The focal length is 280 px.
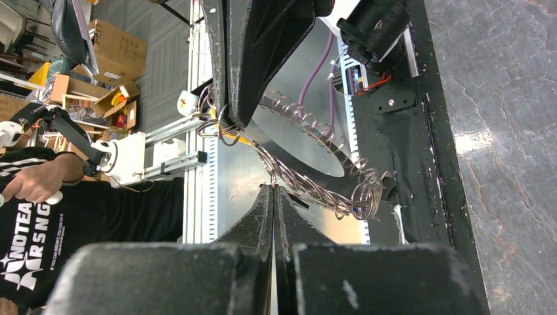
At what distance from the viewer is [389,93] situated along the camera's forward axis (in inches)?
18.67

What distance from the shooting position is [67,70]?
256.9cm

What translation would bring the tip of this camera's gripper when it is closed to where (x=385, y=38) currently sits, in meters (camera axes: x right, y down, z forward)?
(0.148, -0.179, 0.230)

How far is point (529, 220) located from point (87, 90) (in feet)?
10.43

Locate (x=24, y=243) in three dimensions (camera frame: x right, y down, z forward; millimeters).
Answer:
(-670, 227, 743)

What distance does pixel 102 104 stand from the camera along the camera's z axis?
2.68 m

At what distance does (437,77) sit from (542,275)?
0.988 feet

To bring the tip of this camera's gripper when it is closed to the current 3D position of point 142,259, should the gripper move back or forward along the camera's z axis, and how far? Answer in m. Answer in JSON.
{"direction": "back", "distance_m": 0.116}

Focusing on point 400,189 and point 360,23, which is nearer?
point 360,23

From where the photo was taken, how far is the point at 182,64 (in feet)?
7.66

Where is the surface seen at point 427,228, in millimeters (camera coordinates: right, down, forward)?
(222, 103, 414)

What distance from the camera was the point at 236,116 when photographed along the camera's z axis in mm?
138

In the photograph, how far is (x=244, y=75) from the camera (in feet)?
0.44

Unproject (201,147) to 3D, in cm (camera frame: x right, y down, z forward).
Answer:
(-20.0, -2.8, 74.5)

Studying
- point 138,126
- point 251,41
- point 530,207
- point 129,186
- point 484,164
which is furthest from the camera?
point 138,126

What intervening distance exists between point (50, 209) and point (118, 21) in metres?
3.33

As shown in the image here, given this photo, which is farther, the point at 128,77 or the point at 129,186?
the point at 128,77

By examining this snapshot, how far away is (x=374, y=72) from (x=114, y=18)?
3.94 m

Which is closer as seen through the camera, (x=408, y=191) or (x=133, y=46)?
(x=408, y=191)

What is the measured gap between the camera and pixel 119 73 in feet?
8.49

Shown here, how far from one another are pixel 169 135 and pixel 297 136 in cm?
41.6

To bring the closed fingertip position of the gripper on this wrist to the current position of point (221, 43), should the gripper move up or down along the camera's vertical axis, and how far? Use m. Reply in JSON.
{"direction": "up", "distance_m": 0.070}

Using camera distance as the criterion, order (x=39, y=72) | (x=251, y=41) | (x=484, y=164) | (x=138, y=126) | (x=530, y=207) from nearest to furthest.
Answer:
(x=251, y=41)
(x=530, y=207)
(x=484, y=164)
(x=138, y=126)
(x=39, y=72)

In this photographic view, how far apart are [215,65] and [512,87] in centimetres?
43.8

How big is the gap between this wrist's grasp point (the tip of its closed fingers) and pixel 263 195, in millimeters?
24

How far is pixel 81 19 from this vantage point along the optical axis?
404 millimetres

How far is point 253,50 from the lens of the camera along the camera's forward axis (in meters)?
0.13
